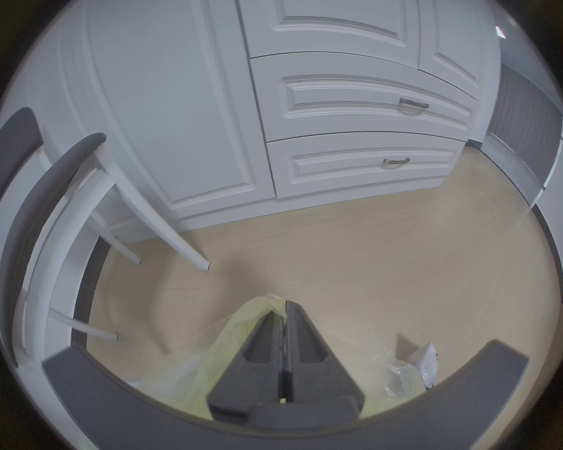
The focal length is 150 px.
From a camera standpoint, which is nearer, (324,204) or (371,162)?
(371,162)

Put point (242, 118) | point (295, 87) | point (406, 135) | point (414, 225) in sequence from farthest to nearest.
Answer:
point (414, 225)
point (406, 135)
point (242, 118)
point (295, 87)

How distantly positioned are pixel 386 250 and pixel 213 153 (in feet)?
1.800

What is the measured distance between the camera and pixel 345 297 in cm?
34.4

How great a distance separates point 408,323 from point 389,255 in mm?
197

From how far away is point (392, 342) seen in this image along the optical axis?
0.829 feet

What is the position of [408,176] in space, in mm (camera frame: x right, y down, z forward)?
(467, -180, 445)

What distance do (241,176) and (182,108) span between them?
0.221 meters

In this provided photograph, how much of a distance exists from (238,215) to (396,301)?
550 mm

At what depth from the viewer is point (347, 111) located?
0.279 meters

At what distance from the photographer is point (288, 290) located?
1.245 feet

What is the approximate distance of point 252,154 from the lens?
13.79 inches

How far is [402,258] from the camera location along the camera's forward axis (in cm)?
37.5

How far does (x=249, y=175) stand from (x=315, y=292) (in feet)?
1.163

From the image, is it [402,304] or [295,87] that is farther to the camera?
[402,304]

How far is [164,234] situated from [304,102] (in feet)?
1.366

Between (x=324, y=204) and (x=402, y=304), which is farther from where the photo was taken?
(x=324, y=204)

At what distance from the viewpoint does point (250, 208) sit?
1.663 ft

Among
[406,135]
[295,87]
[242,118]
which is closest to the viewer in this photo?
[295,87]

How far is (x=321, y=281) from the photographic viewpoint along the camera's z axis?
15.00 inches

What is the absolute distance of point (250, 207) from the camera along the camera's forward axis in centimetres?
50.2

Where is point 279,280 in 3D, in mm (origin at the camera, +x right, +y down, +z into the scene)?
(-6, 151, 399)

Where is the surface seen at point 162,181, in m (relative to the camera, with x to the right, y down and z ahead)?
(-0.341, -0.126, 0.356)
